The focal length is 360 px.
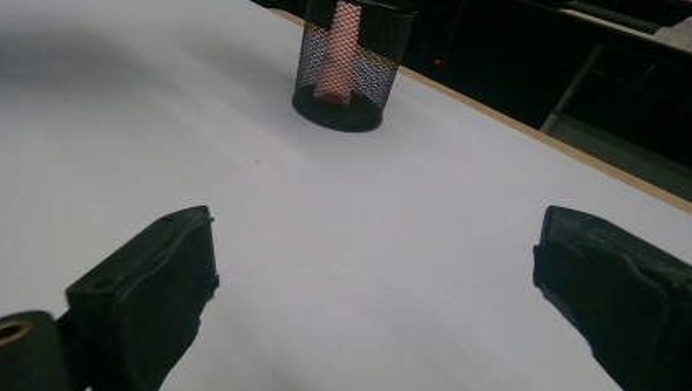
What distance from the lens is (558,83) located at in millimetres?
1487

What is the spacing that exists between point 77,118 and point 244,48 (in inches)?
8.51

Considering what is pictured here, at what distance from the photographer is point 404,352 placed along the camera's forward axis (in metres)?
0.151

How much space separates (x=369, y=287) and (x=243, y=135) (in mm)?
149

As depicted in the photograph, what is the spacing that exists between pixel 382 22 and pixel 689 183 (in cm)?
171.9

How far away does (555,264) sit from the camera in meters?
0.084

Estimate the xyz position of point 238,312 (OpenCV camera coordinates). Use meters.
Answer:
(-0.045, 0.048, 0.148)

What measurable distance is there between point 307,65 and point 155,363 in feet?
0.843

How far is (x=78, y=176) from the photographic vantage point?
18.9 centimetres

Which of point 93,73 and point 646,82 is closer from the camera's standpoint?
point 93,73

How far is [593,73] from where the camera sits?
1.450 meters

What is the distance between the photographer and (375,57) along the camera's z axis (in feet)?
0.878

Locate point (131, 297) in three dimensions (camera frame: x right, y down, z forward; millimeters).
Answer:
(-34, 16, 57)

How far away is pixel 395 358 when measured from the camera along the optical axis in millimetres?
148

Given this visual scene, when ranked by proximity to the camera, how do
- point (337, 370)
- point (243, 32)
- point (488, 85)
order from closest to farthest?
point (337, 370) → point (243, 32) → point (488, 85)

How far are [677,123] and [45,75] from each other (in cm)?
186.6

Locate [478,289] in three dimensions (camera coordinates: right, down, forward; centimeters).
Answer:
(7.0, 4.9, 19.0)

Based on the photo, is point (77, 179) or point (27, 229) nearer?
point (27, 229)

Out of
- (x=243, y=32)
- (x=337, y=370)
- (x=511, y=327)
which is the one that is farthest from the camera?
(x=243, y=32)

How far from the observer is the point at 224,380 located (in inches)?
4.97

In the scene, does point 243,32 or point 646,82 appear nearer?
point 243,32

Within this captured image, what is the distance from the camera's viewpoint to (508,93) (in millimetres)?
1639

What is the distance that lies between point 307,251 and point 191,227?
0.112m
